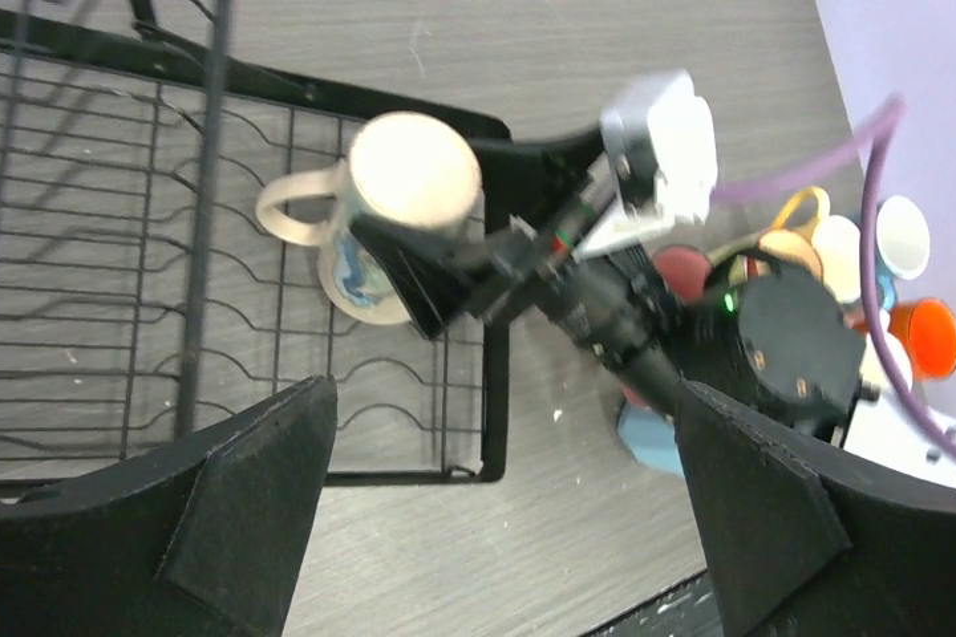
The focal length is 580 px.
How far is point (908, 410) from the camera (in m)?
0.28
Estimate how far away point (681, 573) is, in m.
0.55
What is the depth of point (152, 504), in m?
0.07
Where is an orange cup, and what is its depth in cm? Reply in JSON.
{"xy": [922, 319], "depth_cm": 61.8}
